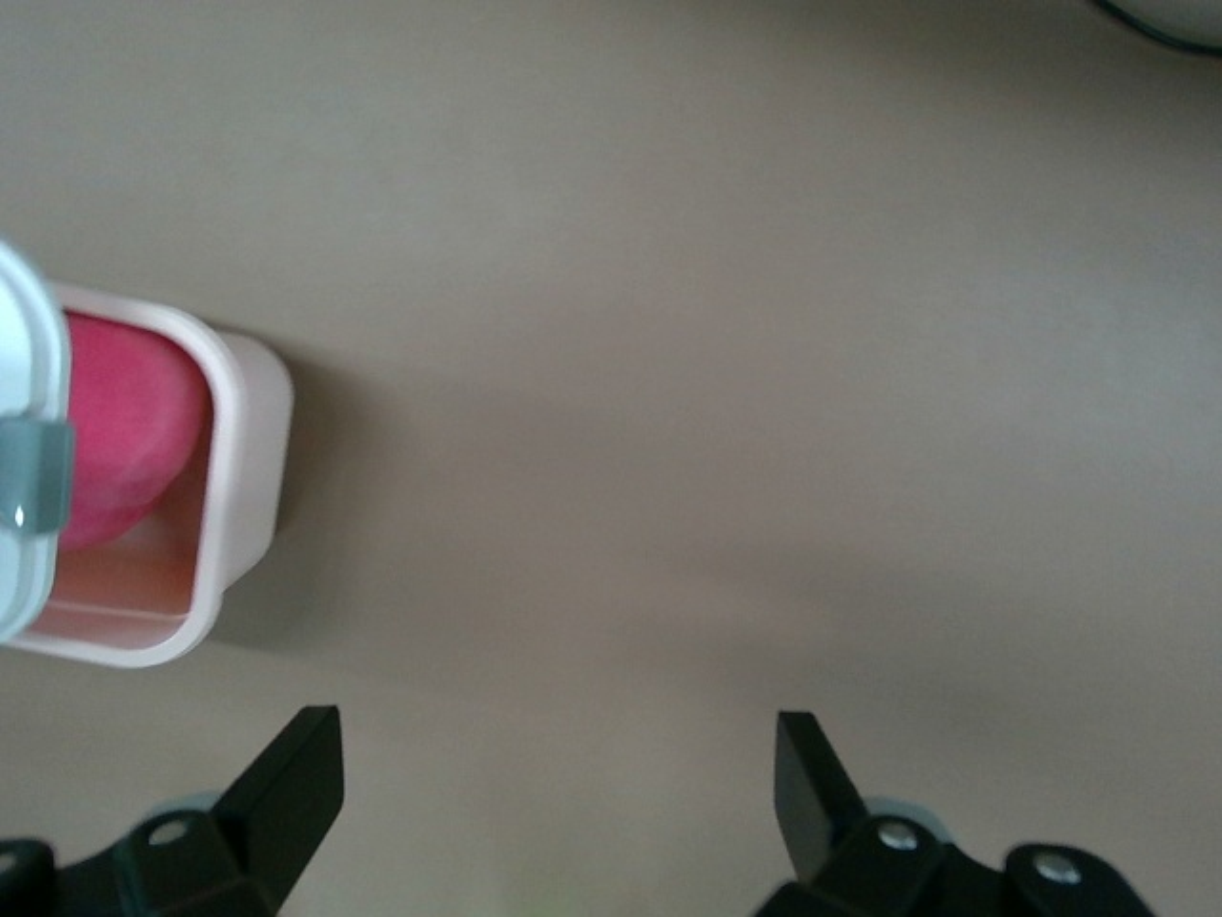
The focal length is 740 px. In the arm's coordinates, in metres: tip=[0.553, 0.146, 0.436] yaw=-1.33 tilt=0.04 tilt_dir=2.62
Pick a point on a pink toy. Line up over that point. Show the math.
Pink toy: at (125, 430)
Spot straight below the gripper: (610, 458)
Offset right in the picture ≈ -0.294 m
Offset up in the picture ≈ 0.042 m
Picture right, in the arm's axes = (cos(yaw), sin(yaw)) = (cos(-1.33), sin(-1.33)) = (0.238, -0.971)
Picture up, in the arm's axes = (-sin(yaw), cos(yaw)) = (0.971, 0.238)
Move = offset right × picture right + offset up × picture up = -0.294 × (0.238, -0.971) + 0.042 × (0.971, 0.238) = (-0.029, 0.295) m
Goal = tip + move = (0.553, 0.146) + (-0.029, 0.295) = (0.524, 0.441) m
Length of the move = √((-0.029)² + 0.295²) = 0.296 m
Lined up before moving (within 0.02 m)? 0.296 ≥ 0.02, so no
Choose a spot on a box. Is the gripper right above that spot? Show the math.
Box: at (239, 480)
Spot straight below the gripper: (610, 458)
Offset right in the picture ≈ -0.242 m
Offset up in the picture ≈ 0.005 m, ignoring height (the point only appears below the landing spot because of the viewpoint)
Picture right, in the arm's axes = (cos(yaw), sin(yaw)) = (cos(-1.33), sin(-1.33)) = (0.238, -0.971)
Picture up, in the arm's axes = (-sin(yaw), cos(yaw)) = (0.971, 0.238)
Move = offset right × picture right + offset up × picture up = -0.242 × (0.238, -0.971) + 0.005 × (0.971, 0.238) = (-0.053, 0.236) m
Goal = tip + move = (0.553, 0.146) + (-0.053, 0.236) = (0.500, 0.382) m
Length of the move = √((-0.053)² + 0.236²) = 0.242 m
Lined up (within 0.02 m)? 0.242 ≥ 0.02, so no
